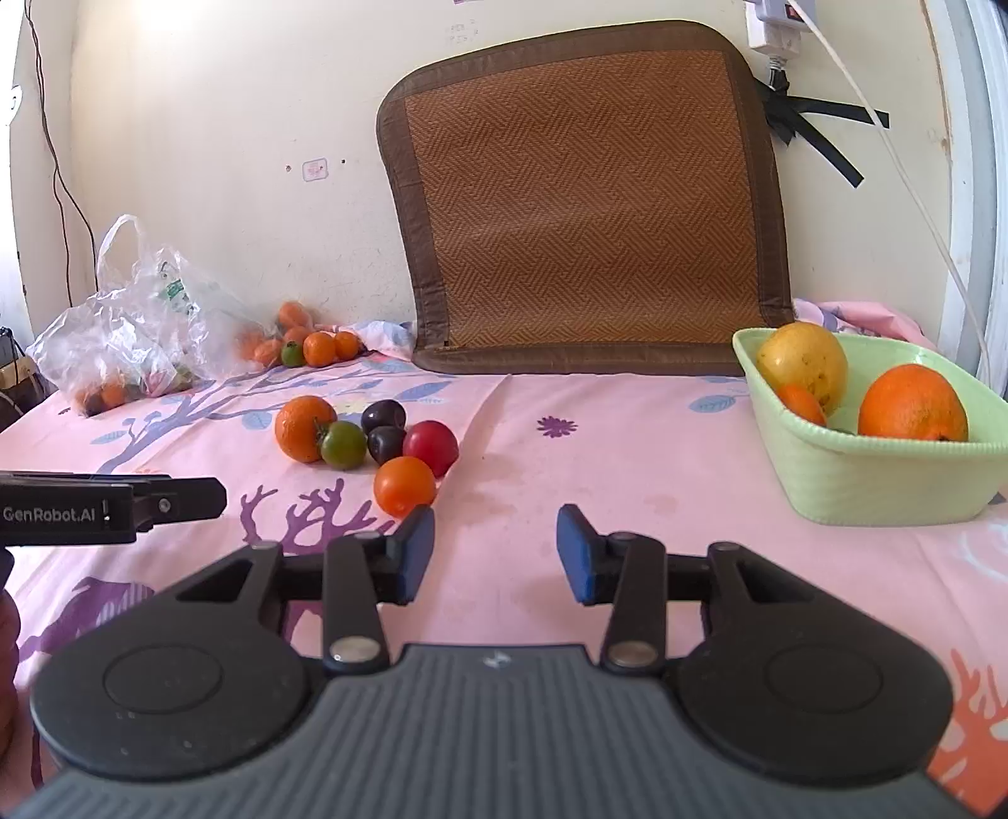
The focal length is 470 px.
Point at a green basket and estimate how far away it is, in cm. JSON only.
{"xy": [882, 479], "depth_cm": 14.5}
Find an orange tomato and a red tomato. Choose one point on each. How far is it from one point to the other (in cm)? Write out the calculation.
Orange tomato: pixel (405, 486), depth ≈ 20.9 cm
Red tomato: pixel (430, 446), depth ≈ 24.0 cm
Offset across the image ≈ 1.7 cm
Depth offset = 24.0 − 20.9 = 3.1 cm
Total distance = √(offset across the image² + depth offset²) = √(1.7² + 3.1²) = 3.5 cm
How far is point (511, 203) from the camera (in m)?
0.43
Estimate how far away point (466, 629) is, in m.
0.16
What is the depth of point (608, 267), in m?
0.43
